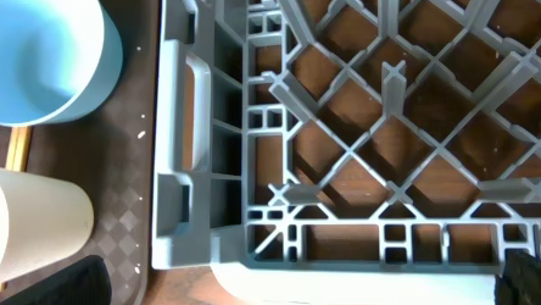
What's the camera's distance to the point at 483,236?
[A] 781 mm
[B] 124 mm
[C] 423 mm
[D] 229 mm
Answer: [D] 229 mm
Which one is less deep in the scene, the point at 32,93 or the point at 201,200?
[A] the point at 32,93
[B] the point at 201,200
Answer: [B] the point at 201,200
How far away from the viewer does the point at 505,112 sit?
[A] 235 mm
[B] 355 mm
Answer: [A] 235 mm
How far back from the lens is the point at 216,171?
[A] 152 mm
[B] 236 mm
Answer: [B] 236 mm
